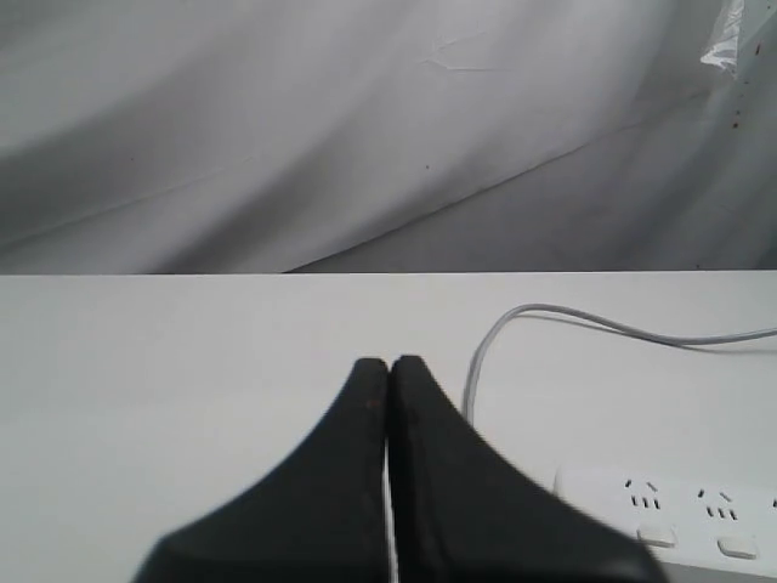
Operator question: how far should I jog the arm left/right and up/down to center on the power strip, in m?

Right 0.176 m and down 0.181 m.

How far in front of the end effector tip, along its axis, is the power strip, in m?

Around 0.157 m.

